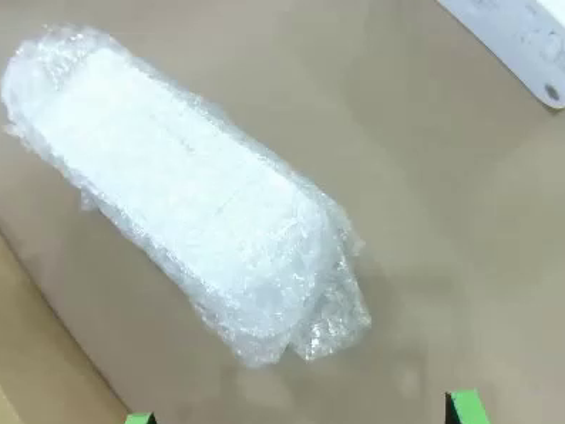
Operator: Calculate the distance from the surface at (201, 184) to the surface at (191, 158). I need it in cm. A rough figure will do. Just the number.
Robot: 1
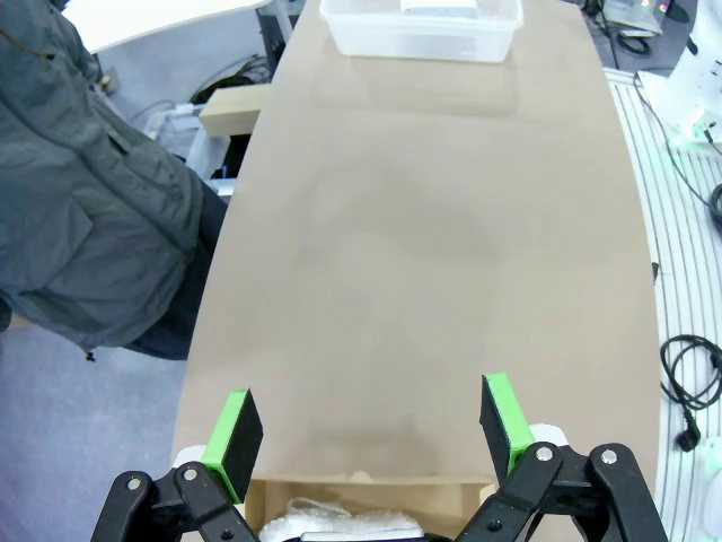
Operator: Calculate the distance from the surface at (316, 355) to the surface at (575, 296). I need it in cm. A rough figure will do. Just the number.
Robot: 32
